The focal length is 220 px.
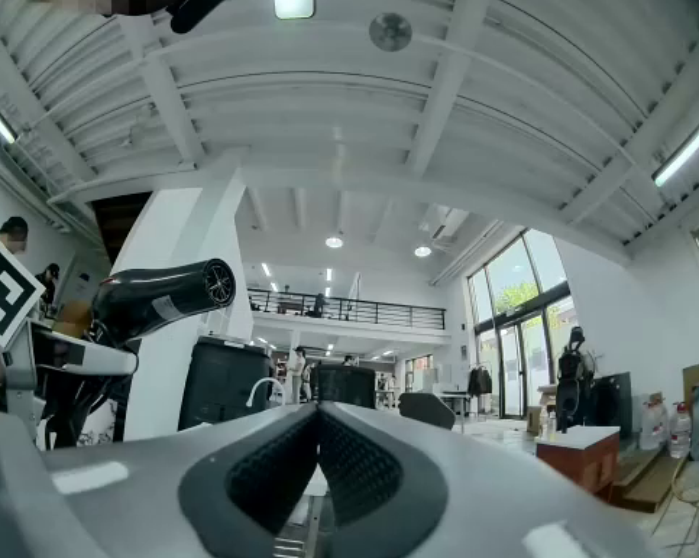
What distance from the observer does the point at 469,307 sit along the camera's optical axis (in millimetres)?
6728

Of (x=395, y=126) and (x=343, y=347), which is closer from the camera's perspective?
(x=395, y=126)

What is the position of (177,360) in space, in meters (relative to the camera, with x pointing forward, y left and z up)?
(0.974, 0.986, -0.467)

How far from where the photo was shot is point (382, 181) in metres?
1.72

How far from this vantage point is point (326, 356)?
6.95 metres

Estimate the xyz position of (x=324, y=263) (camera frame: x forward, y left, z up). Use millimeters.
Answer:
(6832, 767, 484)

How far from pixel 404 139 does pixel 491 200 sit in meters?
0.92

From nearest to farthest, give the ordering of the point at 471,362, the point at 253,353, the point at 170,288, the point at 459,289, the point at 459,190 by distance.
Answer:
the point at 170,288 → the point at 253,353 → the point at 459,190 → the point at 471,362 → the point at 459,289

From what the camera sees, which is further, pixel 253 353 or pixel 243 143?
pixel 243 143

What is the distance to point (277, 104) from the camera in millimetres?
1338

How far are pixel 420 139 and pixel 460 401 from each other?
694.3 centimetres

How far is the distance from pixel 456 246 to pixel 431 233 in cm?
121.4

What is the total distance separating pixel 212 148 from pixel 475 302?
7.67m

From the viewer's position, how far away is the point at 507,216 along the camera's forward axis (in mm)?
1895

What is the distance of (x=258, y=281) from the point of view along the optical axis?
683.0 centimetres

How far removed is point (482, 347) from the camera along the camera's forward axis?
6.09 metres

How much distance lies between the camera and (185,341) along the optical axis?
3.468 feet

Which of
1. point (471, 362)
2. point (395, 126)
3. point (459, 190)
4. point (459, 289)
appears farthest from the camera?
point (459, 289)

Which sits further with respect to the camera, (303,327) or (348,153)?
(303,327)

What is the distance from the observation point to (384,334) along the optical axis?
6.54m

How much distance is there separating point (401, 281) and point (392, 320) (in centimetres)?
140.6

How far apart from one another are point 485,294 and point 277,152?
6858 millimetres

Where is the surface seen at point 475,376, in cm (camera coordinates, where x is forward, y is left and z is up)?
(557.8, -367.1, -271.0)
